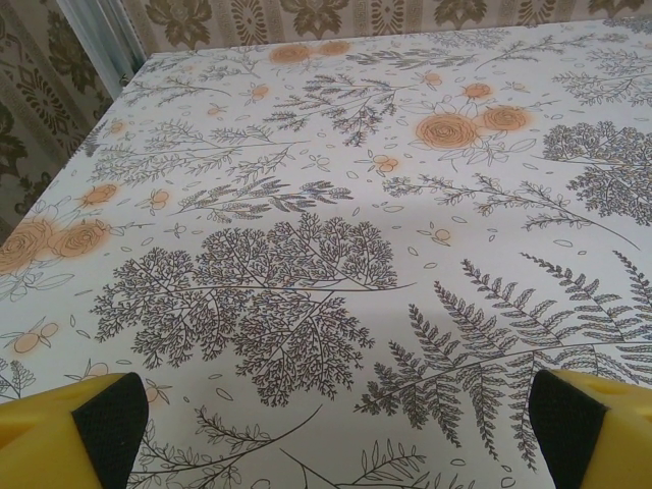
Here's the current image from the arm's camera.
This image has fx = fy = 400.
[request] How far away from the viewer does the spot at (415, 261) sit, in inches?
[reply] 7.9
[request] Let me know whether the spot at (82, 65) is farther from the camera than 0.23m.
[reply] yep
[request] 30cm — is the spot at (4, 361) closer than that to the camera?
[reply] yep
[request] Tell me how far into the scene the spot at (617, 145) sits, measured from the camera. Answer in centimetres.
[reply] 23.9
